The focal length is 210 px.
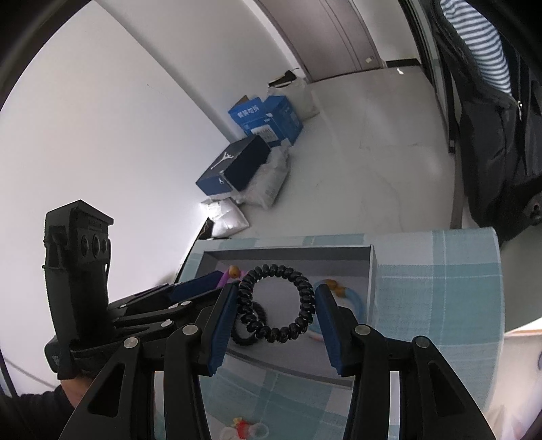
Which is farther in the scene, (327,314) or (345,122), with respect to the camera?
(345,122)

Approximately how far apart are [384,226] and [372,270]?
60.7 cm

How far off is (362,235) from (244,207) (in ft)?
3.052

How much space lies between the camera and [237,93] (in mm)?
1182

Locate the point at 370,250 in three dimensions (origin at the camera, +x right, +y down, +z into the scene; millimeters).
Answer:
(65, 11, 135)

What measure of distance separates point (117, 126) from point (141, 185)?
330 millimetres

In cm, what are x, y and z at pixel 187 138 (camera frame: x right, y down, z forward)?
(-47.7, -51.5, 95.4)

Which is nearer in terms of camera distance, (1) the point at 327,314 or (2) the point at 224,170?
(1) the point at 327,314

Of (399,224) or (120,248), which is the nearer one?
(399,224)

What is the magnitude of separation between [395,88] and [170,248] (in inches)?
71.33

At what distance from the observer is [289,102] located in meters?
1.143

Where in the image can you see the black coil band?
[304, 304]

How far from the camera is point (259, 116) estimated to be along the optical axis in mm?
1074

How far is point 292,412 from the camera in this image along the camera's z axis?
0.143 m

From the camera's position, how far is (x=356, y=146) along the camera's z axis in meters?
0.931

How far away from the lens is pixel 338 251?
152 millimetres

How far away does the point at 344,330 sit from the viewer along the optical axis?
7.6 centimetres

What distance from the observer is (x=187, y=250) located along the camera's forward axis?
1.031 meters
